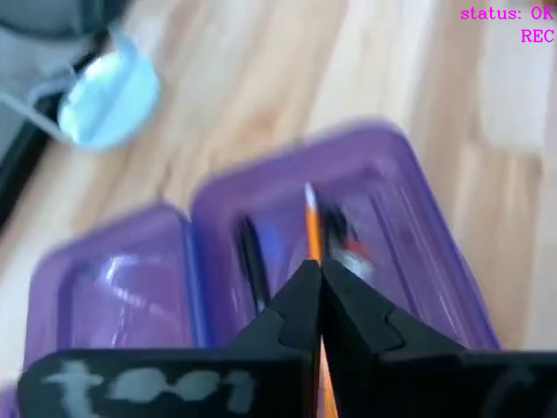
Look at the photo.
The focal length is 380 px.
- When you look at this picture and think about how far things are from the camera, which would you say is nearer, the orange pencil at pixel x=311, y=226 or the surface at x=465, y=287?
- the surface at x=465, y=287
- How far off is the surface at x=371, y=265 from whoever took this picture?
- approx. 0.227 meters
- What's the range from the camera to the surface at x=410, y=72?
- approx. 0.275 meters
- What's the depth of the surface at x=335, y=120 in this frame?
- approx. 0.278 meters
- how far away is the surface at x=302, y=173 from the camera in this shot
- approx. 0.251 meters
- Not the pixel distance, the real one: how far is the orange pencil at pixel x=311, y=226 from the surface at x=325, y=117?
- approx. 0.090 meters
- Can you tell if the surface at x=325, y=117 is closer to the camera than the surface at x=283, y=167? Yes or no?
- no
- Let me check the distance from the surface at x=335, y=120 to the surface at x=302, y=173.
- approx. 0.057 meters
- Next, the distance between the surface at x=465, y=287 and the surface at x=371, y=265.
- approx. 0.057 meters
